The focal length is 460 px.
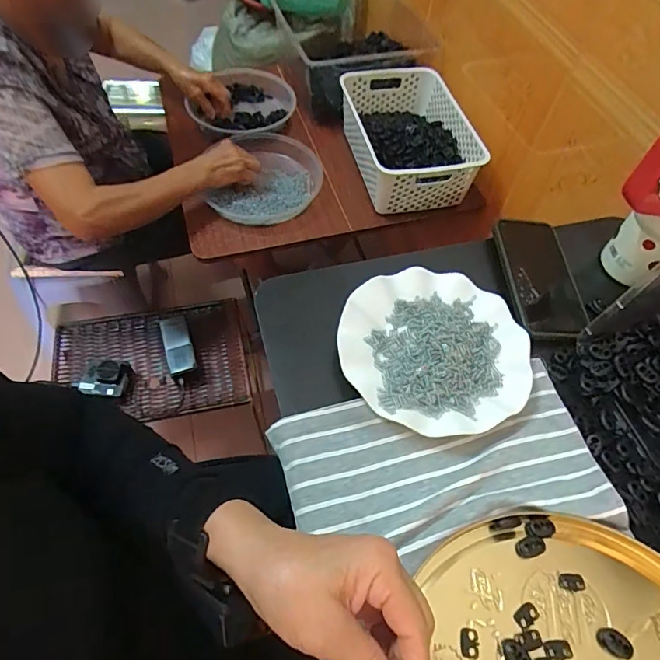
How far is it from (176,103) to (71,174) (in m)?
0.449

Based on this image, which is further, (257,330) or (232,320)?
(257,330)

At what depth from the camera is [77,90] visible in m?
0.837

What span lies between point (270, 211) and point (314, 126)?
330mm

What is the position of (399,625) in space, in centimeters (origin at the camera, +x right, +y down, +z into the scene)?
(3.8, 16.3, 25.4)

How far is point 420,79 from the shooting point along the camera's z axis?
3.189ft

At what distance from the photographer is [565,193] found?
72.7 centimetres

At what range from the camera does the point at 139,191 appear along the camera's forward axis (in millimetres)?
758

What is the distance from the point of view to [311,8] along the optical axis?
125.9cm

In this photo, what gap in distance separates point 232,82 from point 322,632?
3.751 feet

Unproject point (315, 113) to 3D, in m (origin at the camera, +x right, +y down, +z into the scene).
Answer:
(-0.035, -0.511, 1.088)

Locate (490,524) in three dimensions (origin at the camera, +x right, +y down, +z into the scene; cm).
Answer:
(13.2, 16.1, 38.1)

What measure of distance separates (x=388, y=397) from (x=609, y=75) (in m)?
0.553

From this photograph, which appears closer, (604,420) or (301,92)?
(604,420)

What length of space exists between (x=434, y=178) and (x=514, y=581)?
2.132 ft

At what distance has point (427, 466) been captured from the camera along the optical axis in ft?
1.341

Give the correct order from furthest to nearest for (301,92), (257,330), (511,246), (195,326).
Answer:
(257,330) > (301,92) > (195,326) > (511,246)

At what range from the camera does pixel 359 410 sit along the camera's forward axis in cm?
42.2

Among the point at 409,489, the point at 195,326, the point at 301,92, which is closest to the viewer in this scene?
the point at 409,489

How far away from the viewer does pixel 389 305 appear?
0.483 meters

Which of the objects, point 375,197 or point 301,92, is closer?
point 375,197

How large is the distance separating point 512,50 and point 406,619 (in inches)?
36.35

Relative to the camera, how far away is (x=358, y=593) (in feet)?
0.840
